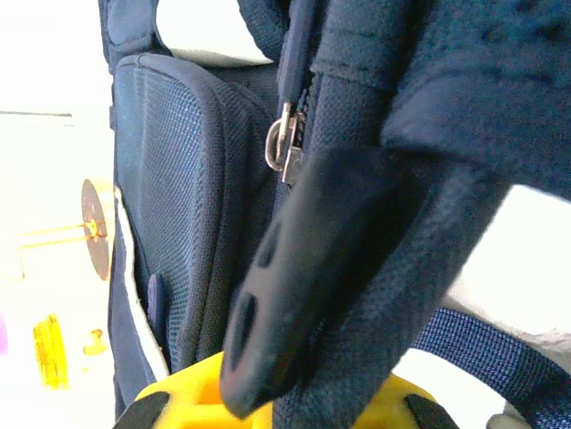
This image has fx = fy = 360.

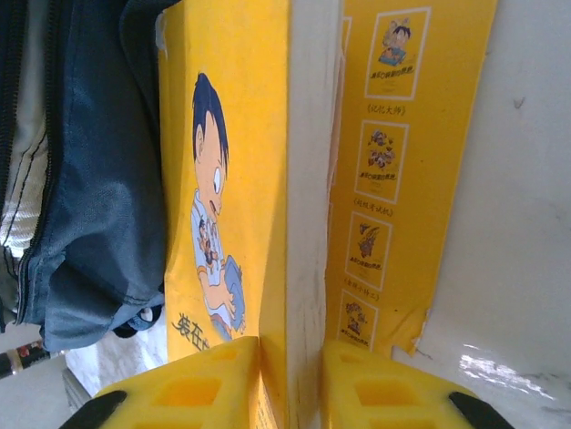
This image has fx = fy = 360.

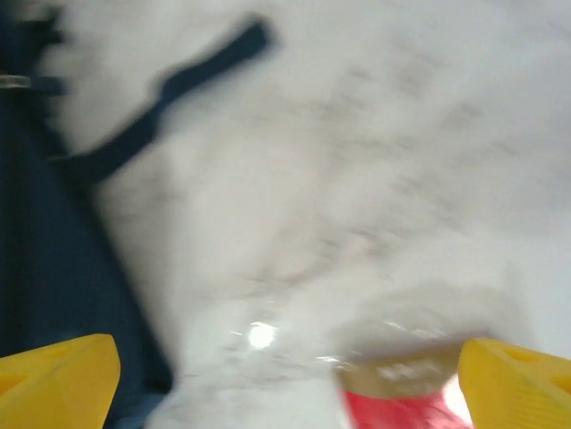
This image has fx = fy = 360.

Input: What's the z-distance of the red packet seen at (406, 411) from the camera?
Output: 169 mm
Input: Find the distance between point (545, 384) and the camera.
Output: 66 mm
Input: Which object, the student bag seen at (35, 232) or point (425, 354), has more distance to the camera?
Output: The student bag seen at (35, 232)
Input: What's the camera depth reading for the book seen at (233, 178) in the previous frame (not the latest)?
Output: 108 mm
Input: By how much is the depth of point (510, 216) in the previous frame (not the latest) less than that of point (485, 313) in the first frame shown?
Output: 51 mm
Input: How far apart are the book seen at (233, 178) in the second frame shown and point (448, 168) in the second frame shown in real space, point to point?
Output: 60 mm
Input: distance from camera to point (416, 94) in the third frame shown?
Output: 171 mm
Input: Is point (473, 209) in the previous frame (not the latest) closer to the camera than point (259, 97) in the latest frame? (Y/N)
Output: Y
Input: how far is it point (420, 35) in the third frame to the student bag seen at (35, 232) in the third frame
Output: 232 mm
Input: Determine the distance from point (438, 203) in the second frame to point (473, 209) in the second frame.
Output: 9 mm
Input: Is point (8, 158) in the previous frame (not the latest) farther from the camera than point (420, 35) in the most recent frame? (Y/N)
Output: N
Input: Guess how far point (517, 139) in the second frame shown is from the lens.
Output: 79 mm
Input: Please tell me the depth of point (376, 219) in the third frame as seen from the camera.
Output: 181 mm
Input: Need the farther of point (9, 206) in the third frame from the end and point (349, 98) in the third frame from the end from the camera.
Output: Point (9, 206) in the third frame from the end
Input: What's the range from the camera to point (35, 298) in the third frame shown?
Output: 193 mm
